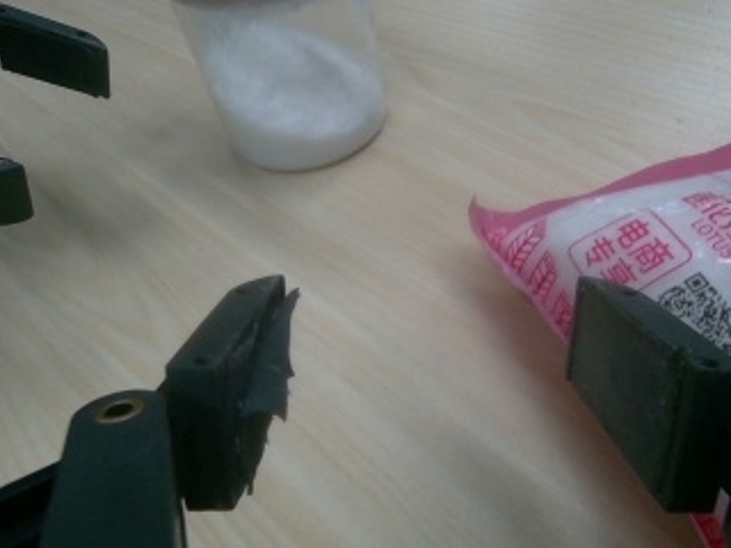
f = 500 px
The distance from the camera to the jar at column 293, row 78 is 7.6 in.
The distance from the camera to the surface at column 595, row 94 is 9.3 in.
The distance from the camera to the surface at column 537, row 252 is 5.9 in.
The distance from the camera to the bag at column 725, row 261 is 4.3 in.
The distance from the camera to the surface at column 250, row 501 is 5.6 in.
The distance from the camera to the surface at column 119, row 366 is 7.0 in.
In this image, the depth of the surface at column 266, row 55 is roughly 7.3 in.
